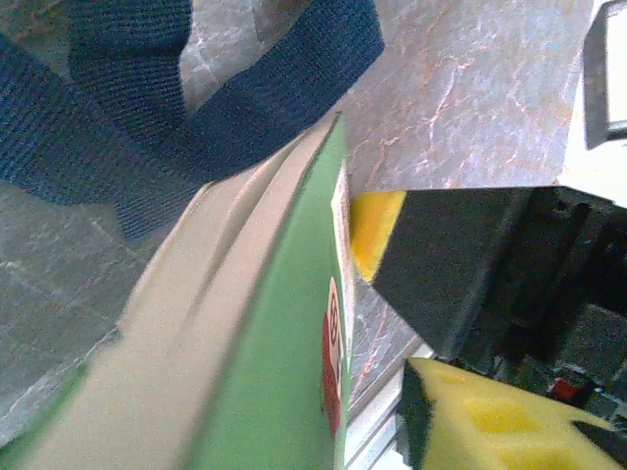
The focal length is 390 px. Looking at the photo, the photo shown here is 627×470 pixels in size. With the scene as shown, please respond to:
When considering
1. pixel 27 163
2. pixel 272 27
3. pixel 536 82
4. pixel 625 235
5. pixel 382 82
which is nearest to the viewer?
pixel 27 163

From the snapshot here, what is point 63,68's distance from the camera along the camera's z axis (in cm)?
8.4

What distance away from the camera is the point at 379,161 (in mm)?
182

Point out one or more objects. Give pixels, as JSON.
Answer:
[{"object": "green book", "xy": [285, 372]}]

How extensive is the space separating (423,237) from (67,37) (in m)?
0.11

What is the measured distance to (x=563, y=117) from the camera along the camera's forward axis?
1.373 ft

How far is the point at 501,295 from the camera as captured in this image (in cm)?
11.7

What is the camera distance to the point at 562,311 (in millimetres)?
102

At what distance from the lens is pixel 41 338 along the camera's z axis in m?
0.10

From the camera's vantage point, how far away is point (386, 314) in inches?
8.86

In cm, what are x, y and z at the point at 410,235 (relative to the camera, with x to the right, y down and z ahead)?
(3.3, 0.0, 12.5)

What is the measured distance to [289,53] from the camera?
0.379 ft

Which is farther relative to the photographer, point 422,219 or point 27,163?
point 422,219

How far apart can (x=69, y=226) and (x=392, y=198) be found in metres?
0.10

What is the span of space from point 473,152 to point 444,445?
0.23 metres

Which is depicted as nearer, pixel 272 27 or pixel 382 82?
pixel 272 27

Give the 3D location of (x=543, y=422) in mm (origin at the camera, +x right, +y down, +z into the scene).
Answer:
(38, 30, 62)

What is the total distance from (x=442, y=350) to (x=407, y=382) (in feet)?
0.14
